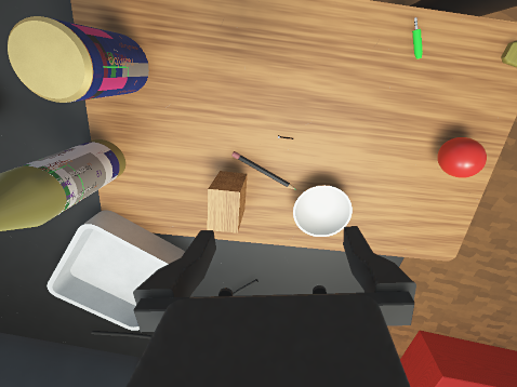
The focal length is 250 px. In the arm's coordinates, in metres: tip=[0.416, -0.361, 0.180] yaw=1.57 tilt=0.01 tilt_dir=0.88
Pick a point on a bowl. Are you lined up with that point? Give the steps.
Bowl: pixel (322, 211)
Going straight down, the gripper lands at: (284, 134)
Offset right in the picture ≈ 0.057 m
Offset up in the picture ≈ -0.127 m
Picture right, in the arm's axes = (cos(yaw), sin(yaw)) = (cos(1.57), sin(1.57)) = (0.001, 1.000)
Picture up, in the arm's axes = (-sin(yaw), cos(yaw)) = (-1.000, 0.001)
Move = offset right × picture right + offset up × picture up = 0.057 × (0.001, 1.000) + (-0.127) × (-1.000, 0.001) = (0.127, 0.057) m
Goal = tip + move = (0.416, -0.361) + (0.127, 0.057) = (0.543, -0.304) m
Length of the move = √(0.127² + 0.057²) = 0.139 m
Lined up (within 0.02 m)? 0.139 ≥ 0.02, so no
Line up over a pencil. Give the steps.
Pencil: pixel (262, 170)
Going straight down, the gripper lands at: (284, 134)
Offset right in the picture ≈ -0.035 m
Offset up in the picture ≈ -0.051 m
Picture right, in the arm's axes = (cos(yaw), sin(yaw)) = (cos(1.57), sin(1.57)) = (0.001, 1.000)
Picture up, in the arm's axes = (-sin(yaw), cos(yaw)) = (-1.000, 0.001)
Move = offset right × picture right + offset up × picture up = -0.035 × (0.001, 1.000) + (-0.051) × (-1.000, 0.001) = (0.051, -0.035) m
Goal = tip + move = (0.416, -0.361) + (0.051, -0.035) = (0.467, -0.396) m
Length of the move = √(0.051² + (-0.035)²) = 0.062 m
Lined up before moving (within 0.02 m)? 0.062 ≥ 0.02, so no
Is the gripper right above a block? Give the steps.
Block: pixel (226, 201)
Going straight down, the gripper lands at: (284, 134)
Offset right in the picture ≈ -0.079 m
Offset up in the picture ≈ -0.072 m
Picture right, in the arm's axes = (cos(yaw), sin(yaw)) = (cos(1.57), sin(1.57)) = (0.001, 1.000)
Picture up, in the arm's axes = (-sin(yaw), cos(yaw)) = (-1.000, 0.001)
Move = offset right × picture right + offset up × picture up = -0.079 × (0.001, 1.000) + (-0.072) × (-1.000, 0.001) = (0.072, -0.079) m
Goal = tip + move = (0.416, -0.361) + (0.072, -0.079) = (0.488, -0.440) m
Length of the move = √(0.072² + (-0.079)²) = 0.107 m
Lined up (within 0.02 m)? 0.107 ≥ 0.02, so no
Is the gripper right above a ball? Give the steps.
Ball: pixel (462, 157)
Going straight down, the gripper lands at: (284, 134)
Offset right in the picture ≈ 0.231 m
Offset up in the picture ≈ -0.025 m
Picture right, in the arm's axes = (cos(yaw), sin(yaw)) = (cos(1.57), sin(1.57)) = (0.001, 1.000)
Picture up, in the arm's axes = (-sin(yaw), cos(yaw)) = (-1.000, 0.001)
Move = offset right × picture right + offset up × picture up = 0.231 × (0.001, 1.000) + (-0.025) × (-1.000, 0.001) = (0.025, 0.231) m
Goal = tip + move = (0.416, -0.361) + (0.025, 0.231) = (0.441, -0.130) m
Length of the move = √(0.025² + 0.231²) = 0.232 m
Lined up (within 0.02 m)? 0.232 ≥ 0.02, so no
